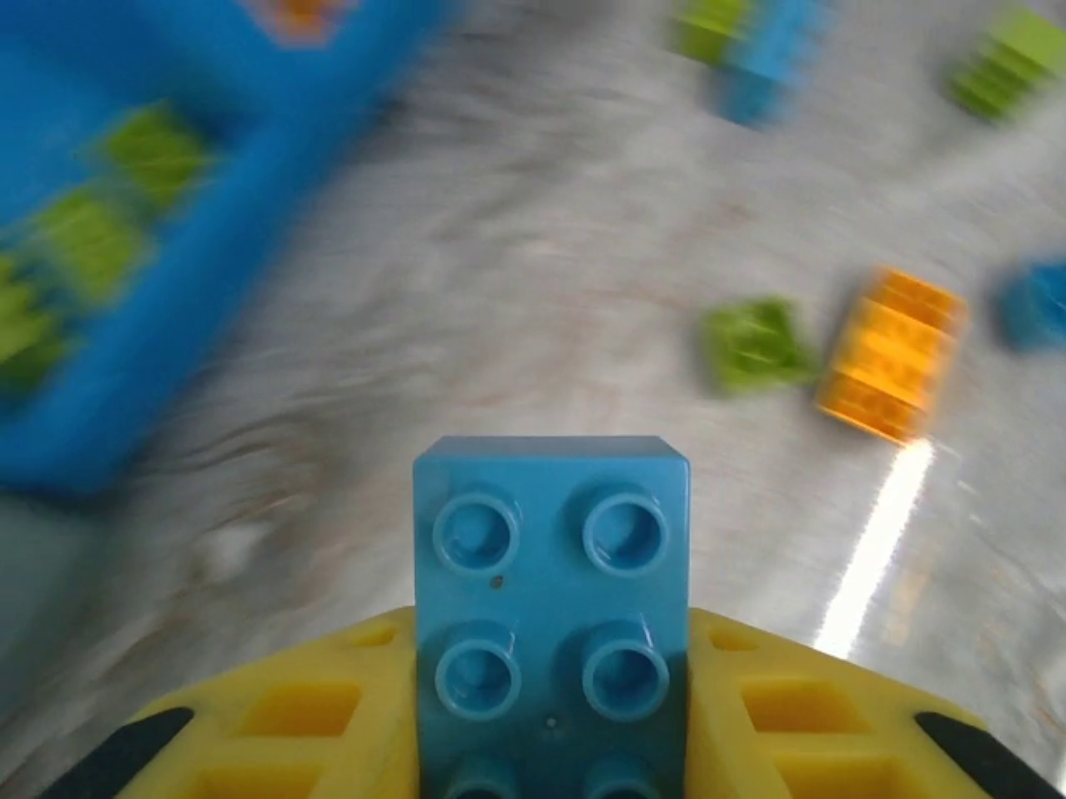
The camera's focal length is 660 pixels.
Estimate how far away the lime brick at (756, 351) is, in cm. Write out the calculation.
Physical span ~ 3.4 cm
Endpoints: (748, 298), (763, 389)
Span in pixels = sqrt((763 - 748)**2 + (389 - 298)**2) = 92 px
Depth = focal length * physical span / span in pixels = 660 * 3.4 / 92 = 24.4 cm
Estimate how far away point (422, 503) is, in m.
0.07
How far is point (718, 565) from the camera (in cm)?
24.0
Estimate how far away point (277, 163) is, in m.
0.23
